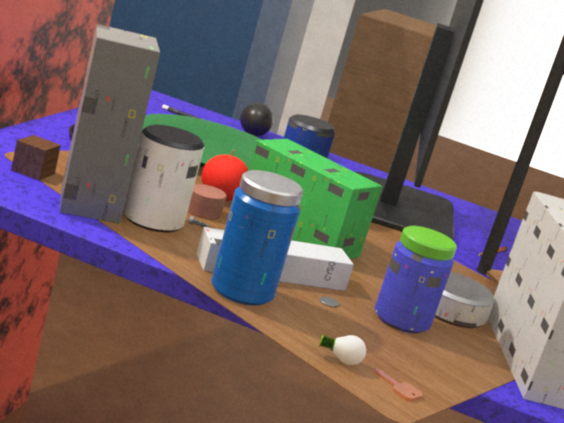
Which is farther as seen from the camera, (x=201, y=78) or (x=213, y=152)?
(x=201, y=78)

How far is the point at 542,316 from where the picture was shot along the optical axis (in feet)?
3.279

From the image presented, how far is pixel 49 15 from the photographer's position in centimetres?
157.0

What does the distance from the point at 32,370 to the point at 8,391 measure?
88mm

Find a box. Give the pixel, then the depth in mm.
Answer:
[325, 194], 1196 mm

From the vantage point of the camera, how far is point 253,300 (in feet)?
3.330

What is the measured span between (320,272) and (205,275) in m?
0.135

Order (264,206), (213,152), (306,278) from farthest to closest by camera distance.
(213,152)
(306,278)
(264,206)

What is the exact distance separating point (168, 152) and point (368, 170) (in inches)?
24.35

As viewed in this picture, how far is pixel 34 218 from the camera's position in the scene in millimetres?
1088

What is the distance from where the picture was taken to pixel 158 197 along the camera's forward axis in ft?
3.689

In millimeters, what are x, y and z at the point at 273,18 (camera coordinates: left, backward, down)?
(22, -2615, -514)

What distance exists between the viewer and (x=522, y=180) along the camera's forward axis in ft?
4.193

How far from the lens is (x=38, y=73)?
63.06 inches

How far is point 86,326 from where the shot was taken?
7.862 ft

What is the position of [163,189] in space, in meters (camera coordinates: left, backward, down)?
(0.136, -1.121, -0.025)

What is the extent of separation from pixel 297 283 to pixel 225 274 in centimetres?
12.5

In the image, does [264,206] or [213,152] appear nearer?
[264,206]
